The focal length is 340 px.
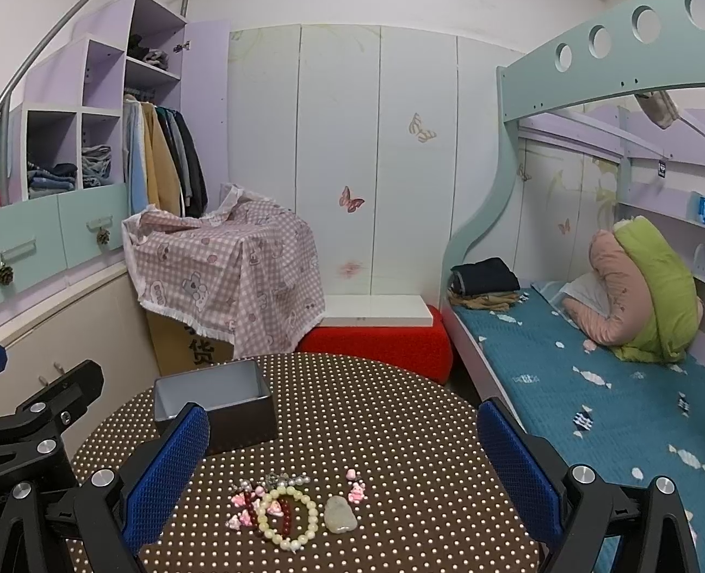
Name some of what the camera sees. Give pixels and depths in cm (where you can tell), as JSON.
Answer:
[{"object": "dark red bead string", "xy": [285, 512]}, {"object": "pale stone", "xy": [341, 515], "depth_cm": 26.8}]

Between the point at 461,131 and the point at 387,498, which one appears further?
the point at 461,131

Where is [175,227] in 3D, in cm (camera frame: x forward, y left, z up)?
(112.7, 65.8, 23.2)

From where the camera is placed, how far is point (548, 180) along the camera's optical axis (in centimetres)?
157.6

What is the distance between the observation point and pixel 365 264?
1.758 metres

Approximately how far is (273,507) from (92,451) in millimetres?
268

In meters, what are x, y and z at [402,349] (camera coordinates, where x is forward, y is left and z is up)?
(1.490, -0.225, -0.279)

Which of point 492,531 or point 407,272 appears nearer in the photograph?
point 492,531

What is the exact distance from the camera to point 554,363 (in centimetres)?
105.0

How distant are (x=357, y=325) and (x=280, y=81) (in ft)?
4.182

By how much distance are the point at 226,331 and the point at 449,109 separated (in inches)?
57.40

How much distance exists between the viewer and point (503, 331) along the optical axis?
1.302m

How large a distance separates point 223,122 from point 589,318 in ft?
6.424

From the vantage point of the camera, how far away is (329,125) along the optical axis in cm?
153.6

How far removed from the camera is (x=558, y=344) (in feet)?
3.883

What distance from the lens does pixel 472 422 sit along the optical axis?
40.7 centimetres

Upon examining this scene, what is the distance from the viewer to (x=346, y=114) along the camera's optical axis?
1517 mm

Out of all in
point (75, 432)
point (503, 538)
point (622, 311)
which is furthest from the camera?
point (622, 311)
